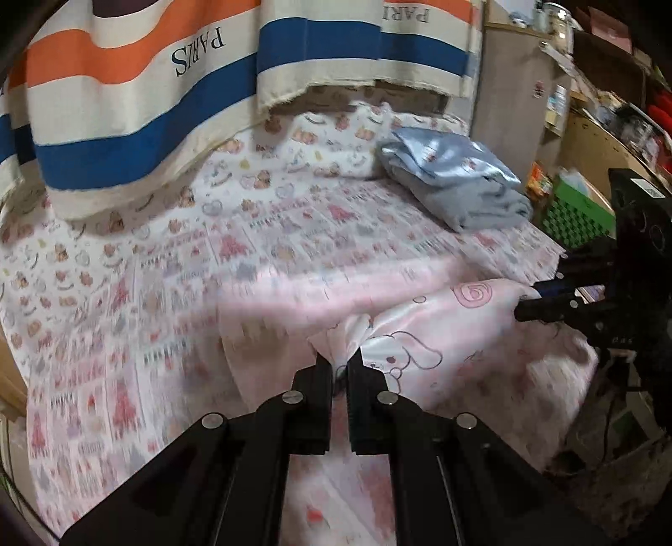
the bed located at (177, 269) depth value: 28.6 centimetres
the point at (245, 86) depth value: 27.1 centimetres
the point at (326, 348) depth value: 11.9 centimetres
the point at (395, 270) depth value: 28.9 centimetres
